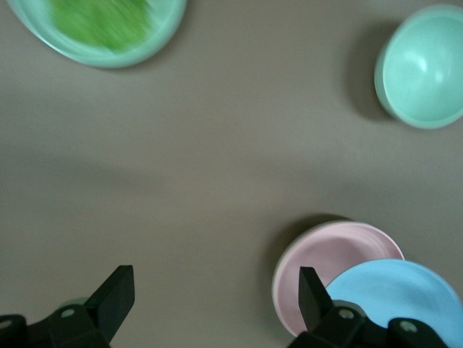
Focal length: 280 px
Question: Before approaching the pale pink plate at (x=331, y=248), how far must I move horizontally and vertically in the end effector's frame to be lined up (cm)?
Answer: Right 15 cm and down 6 cm

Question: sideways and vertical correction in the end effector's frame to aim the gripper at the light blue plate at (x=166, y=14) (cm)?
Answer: Left 7 cm and up 24 cm

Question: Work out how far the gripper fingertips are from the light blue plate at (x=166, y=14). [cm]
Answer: Approx. 32 cm

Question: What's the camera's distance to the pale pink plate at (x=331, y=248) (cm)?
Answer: Approx. 41 cm

